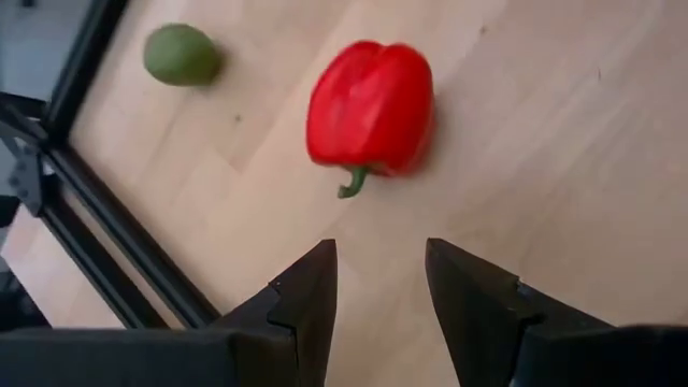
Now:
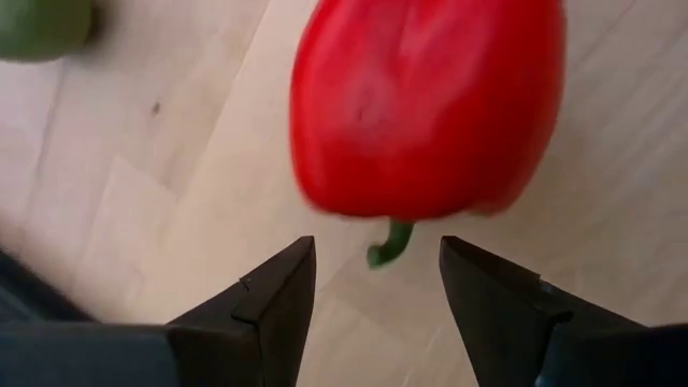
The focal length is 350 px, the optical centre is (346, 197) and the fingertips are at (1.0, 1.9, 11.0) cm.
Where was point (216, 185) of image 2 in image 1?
[264, 166]
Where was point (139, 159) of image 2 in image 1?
[221, 147]
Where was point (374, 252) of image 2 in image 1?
[342, 190]
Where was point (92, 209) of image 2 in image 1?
[184, 177]
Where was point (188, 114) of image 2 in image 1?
[256, 123]
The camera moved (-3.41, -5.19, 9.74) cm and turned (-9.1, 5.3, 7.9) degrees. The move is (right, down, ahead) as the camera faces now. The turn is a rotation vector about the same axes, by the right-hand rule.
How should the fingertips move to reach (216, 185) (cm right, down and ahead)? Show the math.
Same point in image 1: (264, 166)
Lens distortion: small
Without the rotation = (264, 166) rotated by (9.1, -5.3, -7.9) degrees = (219, 122)
Shift in y = 122 − 185 = -63 px
Pixels from centre = 122 − 197 = -75 px
Depth = (focal length × move down − pixels from centre × move ahead) ÷ shift = (350 × (-5.19) − (-75) × 9.74) ÷ (-63) = (-1816.5 − (-730.5)) ÷ (-63) = -1086 ÷ (-63) = 17.2 cm
Right of the camera = (x − centre x) × depth ÷ focal length = (216 − 346) × 17.2 ÷ 350 = -6.4 cm
Down from the camera = (y − centre y) × depth ÷ focal length = (185 − 197) × 17.2 ÷ 350 = -0.6 cm
From the fingertips = (right, down, depth) − fingertips = (-6.4, -0.6, 17.2) − (1.0, 1.9, 11.0) = (-7.4, -2.5, 6.2) cm
Between the fingers? no
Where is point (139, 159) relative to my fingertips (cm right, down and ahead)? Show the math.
Same point in image 1: (221, 147)
Lens distortion: small
Without the rotation = (221, 147) rotated by (9.1, -5.3, -7.9) degrees = (168, 107)
Shift in y = 107 − 159 = -52 px
Pixels from centre = 107 − 197 = -90 px
Depth = (focal length × move down − pixels from centre × move ahead) ÷ shift = (350 × (-5.19) − (-90) × 9.74) ÷ (-52) = (-1816.5 − (-876.6)) ÷ (-52) = -939.9 ÷ (-52) = 18.1 cm
Right of the camera ≈ -10.9 cm
Down from the camera ≈ -2.0 cm
From the fingertips = (right, down, depth) − fingertips = (-10.9, -2.0, 18.1) − (1.0, 1.9, 11.0) = (-11.9, -3.9, 7.1) cm
Between the fingers? no
